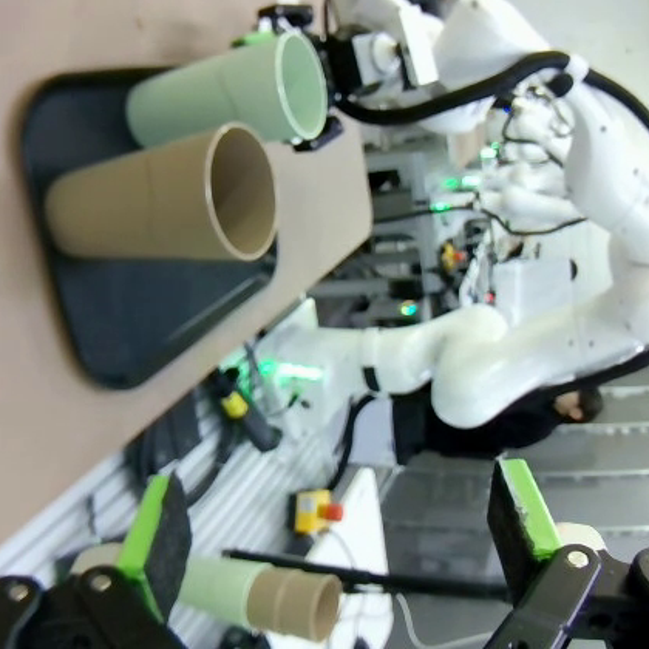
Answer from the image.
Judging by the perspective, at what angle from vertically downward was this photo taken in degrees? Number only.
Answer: 66
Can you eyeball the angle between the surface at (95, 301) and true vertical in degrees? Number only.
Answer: 89
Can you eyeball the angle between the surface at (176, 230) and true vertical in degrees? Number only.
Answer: 5
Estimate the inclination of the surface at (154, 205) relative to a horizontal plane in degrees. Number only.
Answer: 85
